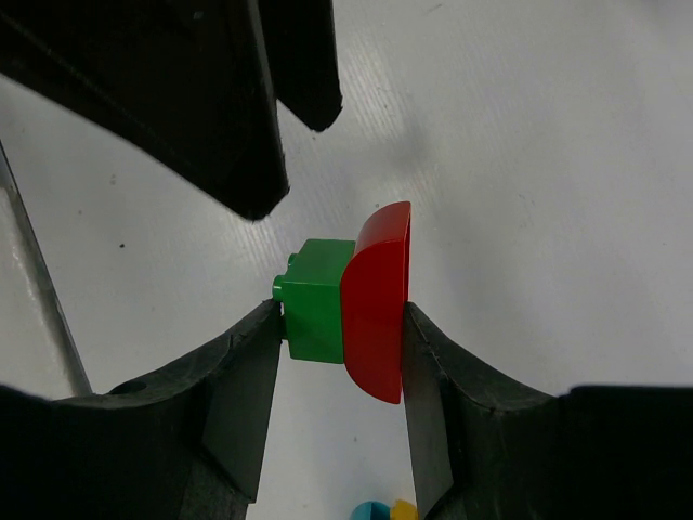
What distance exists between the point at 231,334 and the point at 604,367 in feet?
1.01

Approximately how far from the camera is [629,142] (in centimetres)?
31.7

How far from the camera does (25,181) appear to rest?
36.3 cm

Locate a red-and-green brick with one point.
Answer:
[368, 298]

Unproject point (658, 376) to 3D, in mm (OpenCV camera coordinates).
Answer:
(226, 88, 313)

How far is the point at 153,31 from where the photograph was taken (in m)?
0.07

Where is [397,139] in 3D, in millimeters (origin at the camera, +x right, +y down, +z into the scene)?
(34, -93, 333)

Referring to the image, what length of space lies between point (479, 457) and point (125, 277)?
0.36 meters

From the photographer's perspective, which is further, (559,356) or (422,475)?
(559,356)

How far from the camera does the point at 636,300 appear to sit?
316 mm

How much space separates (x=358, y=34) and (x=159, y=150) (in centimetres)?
30.2

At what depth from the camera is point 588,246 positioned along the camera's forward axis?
319 millimetres

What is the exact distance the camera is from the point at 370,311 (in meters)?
0.13

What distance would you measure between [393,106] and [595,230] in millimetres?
180

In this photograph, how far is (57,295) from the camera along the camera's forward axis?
0.36 metres

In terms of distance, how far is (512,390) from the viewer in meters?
0.07

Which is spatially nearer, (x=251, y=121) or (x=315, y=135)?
(x=251, y=121)

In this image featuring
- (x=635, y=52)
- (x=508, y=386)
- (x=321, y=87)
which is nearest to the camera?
(x=508, y=386)
